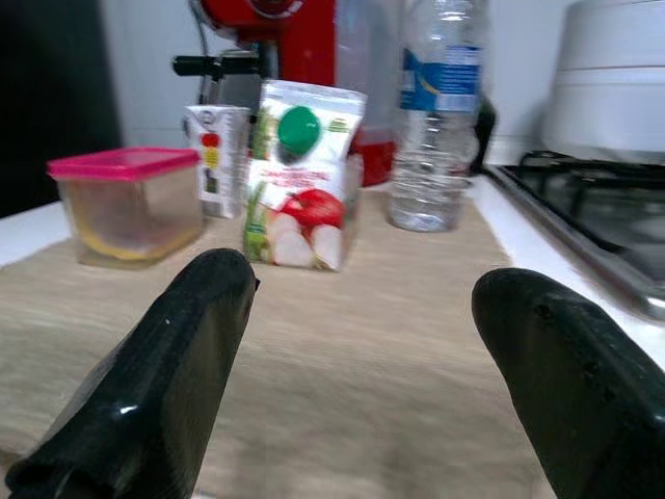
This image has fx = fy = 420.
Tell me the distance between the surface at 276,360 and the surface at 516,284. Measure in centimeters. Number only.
13.3
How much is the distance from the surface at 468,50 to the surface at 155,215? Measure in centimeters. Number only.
24.4
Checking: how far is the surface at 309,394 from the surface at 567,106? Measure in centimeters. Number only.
46.5
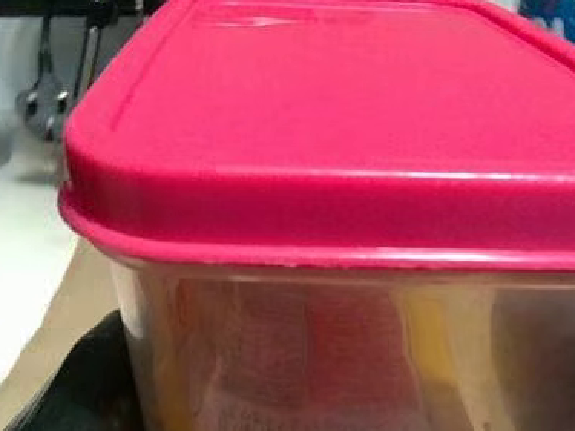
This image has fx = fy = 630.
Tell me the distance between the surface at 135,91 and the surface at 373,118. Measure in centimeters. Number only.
2.7
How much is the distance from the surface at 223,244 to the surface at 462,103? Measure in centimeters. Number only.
3.4
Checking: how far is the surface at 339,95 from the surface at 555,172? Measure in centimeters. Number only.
2.8
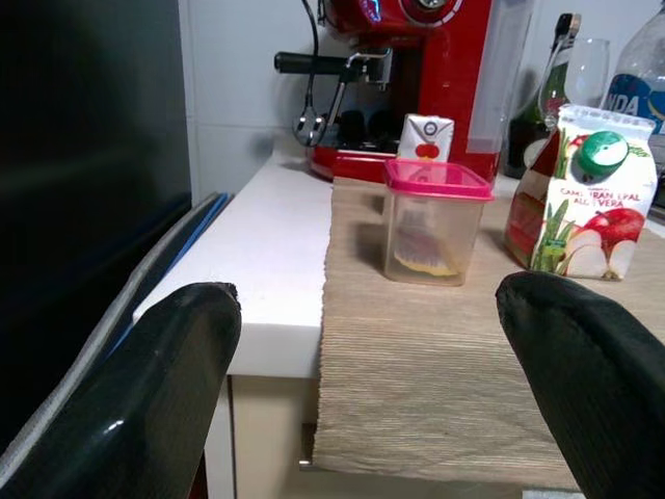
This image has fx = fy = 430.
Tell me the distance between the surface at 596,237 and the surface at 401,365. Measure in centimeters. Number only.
17.6
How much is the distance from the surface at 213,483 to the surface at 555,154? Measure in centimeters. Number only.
32.6
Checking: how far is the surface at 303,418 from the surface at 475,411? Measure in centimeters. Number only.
9.9
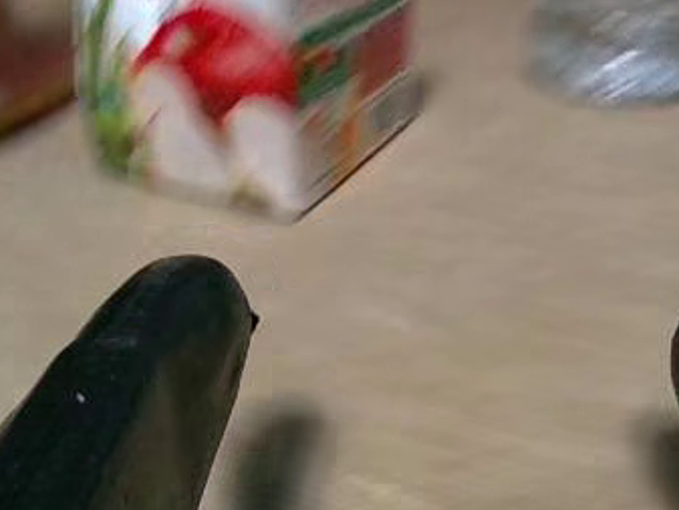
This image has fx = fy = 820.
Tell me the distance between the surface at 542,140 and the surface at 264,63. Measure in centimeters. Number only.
9.3
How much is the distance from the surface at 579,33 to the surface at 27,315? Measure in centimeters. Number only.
18.0
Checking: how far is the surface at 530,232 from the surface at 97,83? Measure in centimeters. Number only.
11.7
